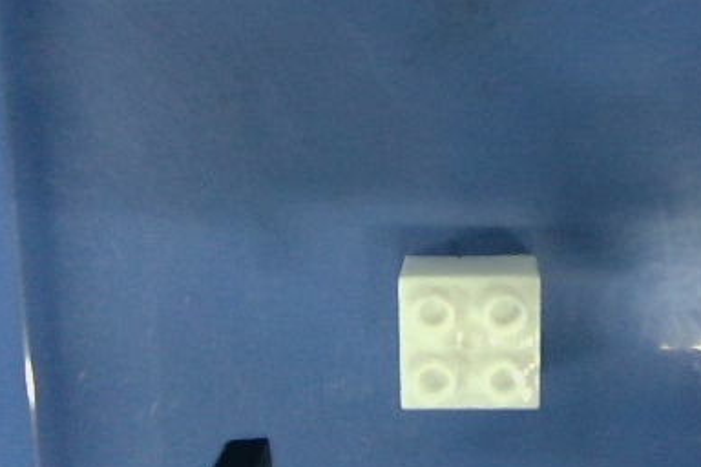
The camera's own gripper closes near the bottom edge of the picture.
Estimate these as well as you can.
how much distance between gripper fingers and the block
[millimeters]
39 mm in a straight line.

